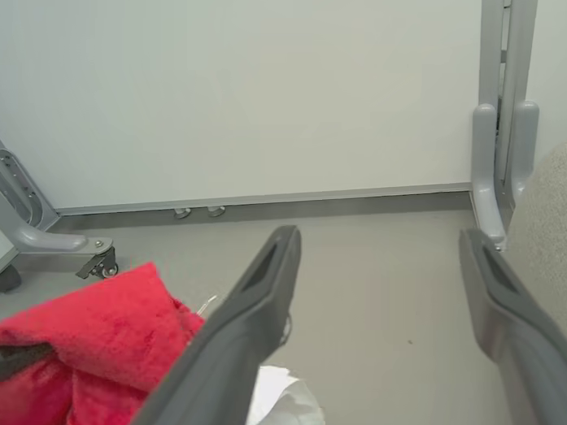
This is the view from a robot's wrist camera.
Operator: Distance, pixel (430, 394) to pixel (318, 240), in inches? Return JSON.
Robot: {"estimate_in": 15.0}
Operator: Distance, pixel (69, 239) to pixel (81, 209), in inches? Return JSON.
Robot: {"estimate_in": 5.3}
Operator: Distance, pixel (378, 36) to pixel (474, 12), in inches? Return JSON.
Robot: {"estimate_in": 5.8}
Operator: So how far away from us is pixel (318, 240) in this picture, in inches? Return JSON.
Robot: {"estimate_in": 32.1}
